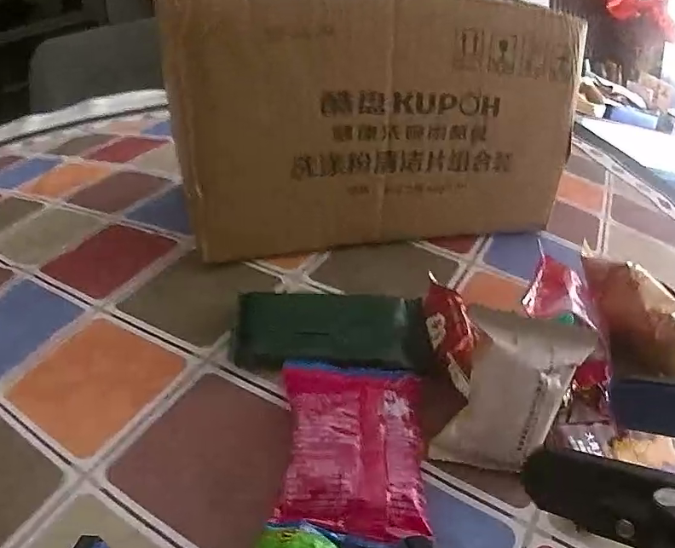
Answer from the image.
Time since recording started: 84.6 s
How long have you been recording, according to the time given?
I have been recording for 84.6 seconds.
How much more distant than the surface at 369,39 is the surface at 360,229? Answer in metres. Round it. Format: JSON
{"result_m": 0.06}
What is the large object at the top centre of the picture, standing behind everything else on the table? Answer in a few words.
A cardboard box
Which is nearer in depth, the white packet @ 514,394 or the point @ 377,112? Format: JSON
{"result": "white packet"}
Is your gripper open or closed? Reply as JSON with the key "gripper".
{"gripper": "open"}
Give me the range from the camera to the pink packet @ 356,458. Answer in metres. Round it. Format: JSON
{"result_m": 0.17}
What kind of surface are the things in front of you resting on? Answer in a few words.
A table with a multicoloured tile pattern
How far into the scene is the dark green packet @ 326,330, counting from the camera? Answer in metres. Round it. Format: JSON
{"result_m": 0.23}
